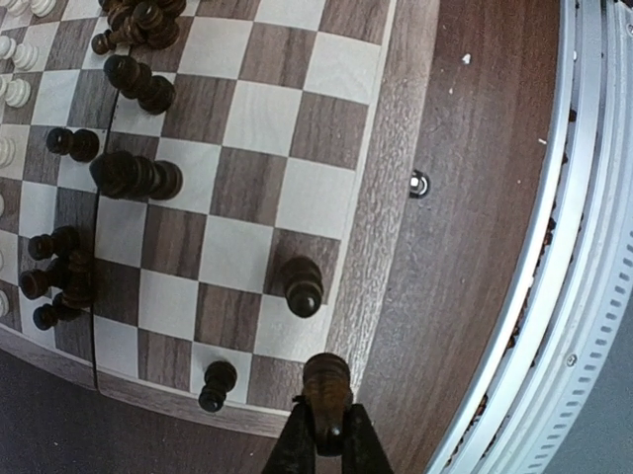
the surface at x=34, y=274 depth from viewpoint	10.8cm
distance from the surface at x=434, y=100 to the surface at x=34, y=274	21.5cm
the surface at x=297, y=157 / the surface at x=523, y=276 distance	15.2cm
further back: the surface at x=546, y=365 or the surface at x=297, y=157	The surface at x=546, y=365
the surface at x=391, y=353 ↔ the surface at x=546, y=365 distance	12.2cm
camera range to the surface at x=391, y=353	18.2cm
